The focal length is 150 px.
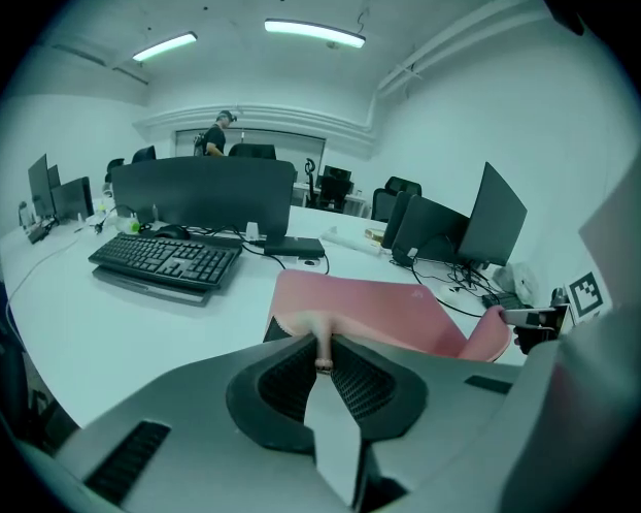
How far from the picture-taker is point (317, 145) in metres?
2.908

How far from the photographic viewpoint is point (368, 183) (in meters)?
3.050

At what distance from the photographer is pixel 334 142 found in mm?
2835

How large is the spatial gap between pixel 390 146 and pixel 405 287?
9.579ft

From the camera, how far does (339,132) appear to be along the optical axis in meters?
2.627

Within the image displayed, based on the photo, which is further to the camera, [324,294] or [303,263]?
[303,263]

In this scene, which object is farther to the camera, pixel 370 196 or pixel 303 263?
pixel 370 196

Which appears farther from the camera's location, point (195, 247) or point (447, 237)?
point (447, 237)

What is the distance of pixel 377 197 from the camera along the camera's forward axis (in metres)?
1.410

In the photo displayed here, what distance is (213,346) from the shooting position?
0.600 feet

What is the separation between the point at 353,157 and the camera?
9.783ft

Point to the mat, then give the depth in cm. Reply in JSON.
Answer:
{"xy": [382, 311], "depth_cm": 31.4}

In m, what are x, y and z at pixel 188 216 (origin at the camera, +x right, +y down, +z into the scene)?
(-0.452, -0.138, 0.428)

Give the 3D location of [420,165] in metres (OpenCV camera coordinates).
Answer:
(1.288, -1.172, 1.623)

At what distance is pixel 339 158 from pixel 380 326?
353.2 centimetres

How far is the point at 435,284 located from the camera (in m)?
0.465

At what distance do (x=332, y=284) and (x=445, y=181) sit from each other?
1805 millimetres

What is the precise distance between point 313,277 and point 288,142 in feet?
11.634
